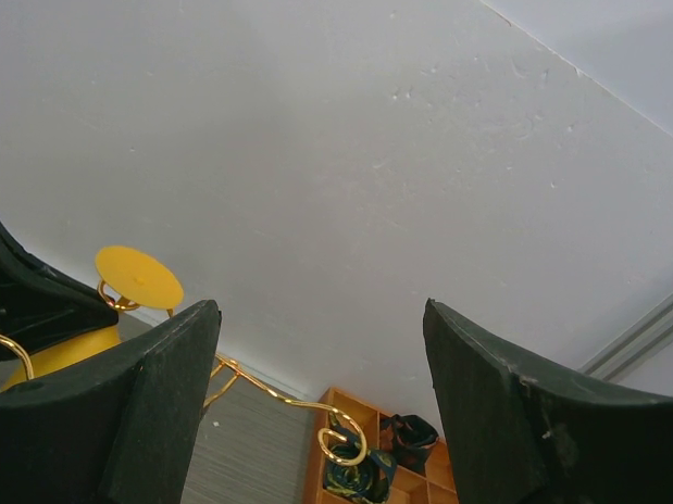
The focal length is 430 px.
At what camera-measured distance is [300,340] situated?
65.9 cm

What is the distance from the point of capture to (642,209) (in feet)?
1.686

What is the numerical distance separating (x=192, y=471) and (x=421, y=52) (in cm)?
55.0

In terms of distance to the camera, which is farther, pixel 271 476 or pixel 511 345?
pixel 271 476

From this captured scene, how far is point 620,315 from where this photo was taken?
581 mm

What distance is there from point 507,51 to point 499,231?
0.686 ft

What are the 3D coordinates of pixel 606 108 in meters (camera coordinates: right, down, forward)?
(0.293, -0.156, 0.470)

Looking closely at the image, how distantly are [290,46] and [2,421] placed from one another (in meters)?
0.494

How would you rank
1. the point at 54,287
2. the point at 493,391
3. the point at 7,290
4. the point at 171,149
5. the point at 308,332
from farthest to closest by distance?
the point at 308,332
the point at 171,149
the point at 54,287
the point at 7,290
the point at 493,391

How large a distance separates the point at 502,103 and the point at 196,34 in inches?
13.89

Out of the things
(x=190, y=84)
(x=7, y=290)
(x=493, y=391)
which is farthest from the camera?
(x=190, y=84)

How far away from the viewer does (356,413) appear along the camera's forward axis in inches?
26.69

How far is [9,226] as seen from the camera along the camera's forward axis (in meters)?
0.619

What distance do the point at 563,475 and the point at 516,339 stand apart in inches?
23.76

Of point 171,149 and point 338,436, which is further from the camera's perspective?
point 338,436

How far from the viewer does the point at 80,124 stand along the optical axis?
0.538m

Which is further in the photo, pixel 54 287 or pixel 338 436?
pixel 338 436

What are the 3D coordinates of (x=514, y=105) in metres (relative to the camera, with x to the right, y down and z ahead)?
(0.198, -0.162, 0.478)

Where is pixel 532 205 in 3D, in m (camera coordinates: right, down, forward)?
(0.239, -0.056, 0.527)

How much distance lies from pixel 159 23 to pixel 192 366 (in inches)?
19.19

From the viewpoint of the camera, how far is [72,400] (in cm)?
6.4

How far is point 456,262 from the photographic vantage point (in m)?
0.572

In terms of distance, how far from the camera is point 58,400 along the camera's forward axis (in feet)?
0.202
